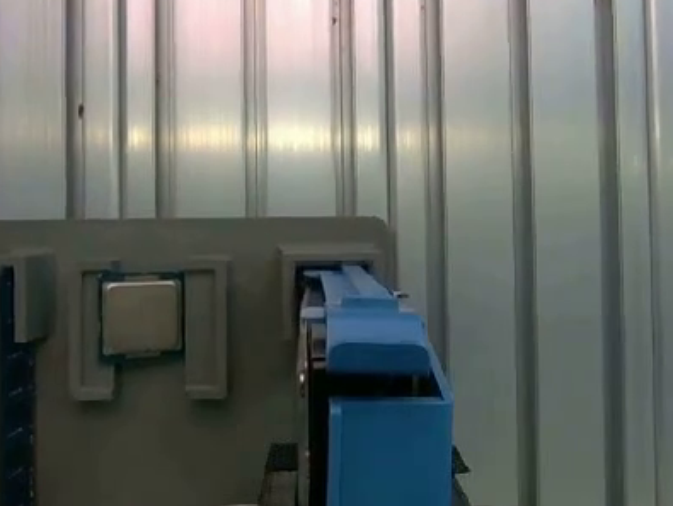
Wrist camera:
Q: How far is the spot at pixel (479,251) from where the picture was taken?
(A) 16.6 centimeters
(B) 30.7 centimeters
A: (B) 30.7 centimeters
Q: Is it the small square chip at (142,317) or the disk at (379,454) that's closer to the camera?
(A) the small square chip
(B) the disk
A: (B) the disk
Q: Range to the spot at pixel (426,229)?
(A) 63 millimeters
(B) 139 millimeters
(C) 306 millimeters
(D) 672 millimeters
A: (C) 306 millimeters
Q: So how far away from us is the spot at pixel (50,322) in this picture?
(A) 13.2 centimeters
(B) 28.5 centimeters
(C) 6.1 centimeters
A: (B) 28.5 centimeters
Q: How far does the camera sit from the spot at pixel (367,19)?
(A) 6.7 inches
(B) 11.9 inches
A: (B) 11.9 inches
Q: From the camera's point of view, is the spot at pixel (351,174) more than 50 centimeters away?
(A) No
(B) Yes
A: (A) No
